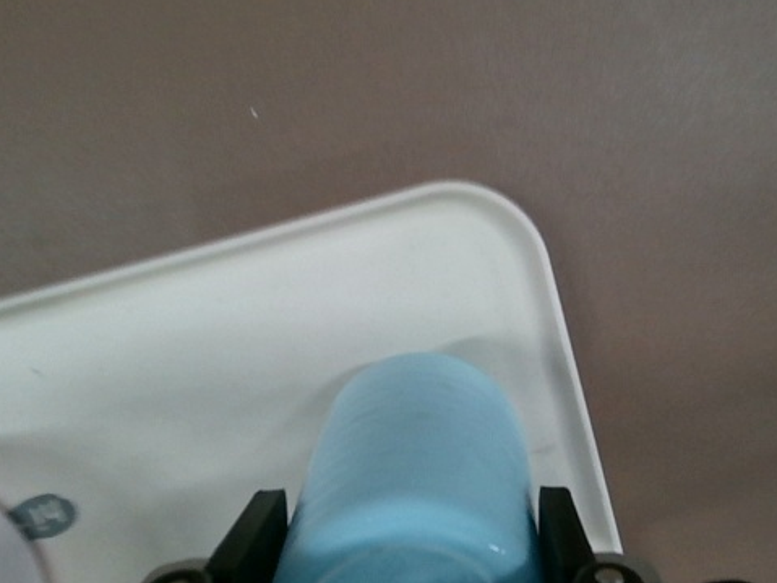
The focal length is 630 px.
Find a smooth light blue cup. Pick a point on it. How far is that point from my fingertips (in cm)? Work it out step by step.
Where the fingertips would meet: at (413, 516), depth ≈ 16.4 cm
Smooth light blue cup: at (409, 562), depth ≈ 11.5 cm
Forward = object depth − fingertip depth = 11.5 − 16.4 = -4.9 cm
Right of the fingertips ≈ 0.2 cm
Down from the fingertips ≈ -1.0 cm
Total distance = √(forward² + right² + down²) = √((-4.9)² + 0.2² + (-1.0)²) = 5.0 cm
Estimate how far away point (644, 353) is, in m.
0.23
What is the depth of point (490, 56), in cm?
22.0
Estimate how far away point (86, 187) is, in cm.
21.9
